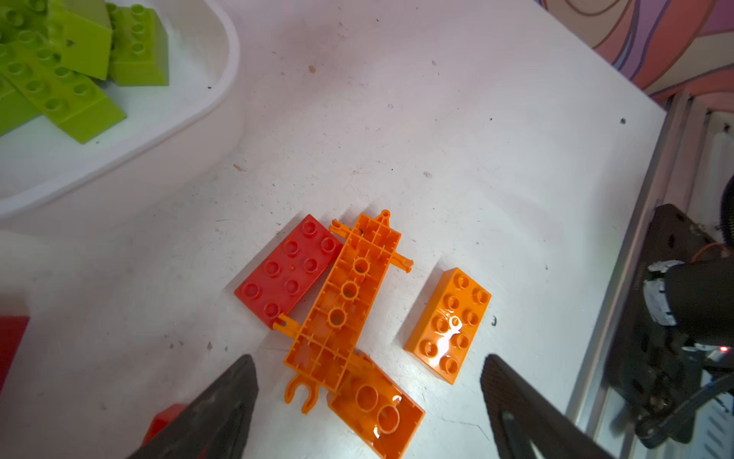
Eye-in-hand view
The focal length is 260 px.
### The orange brick at column 371, row 404, the studs-up brick at column 442, row 337: which is nearer to the fingertips?
Between the orange brick at column 371, row 404 and the studs-up brick at column 442, row 337, the end effector is closest to the orange brick.

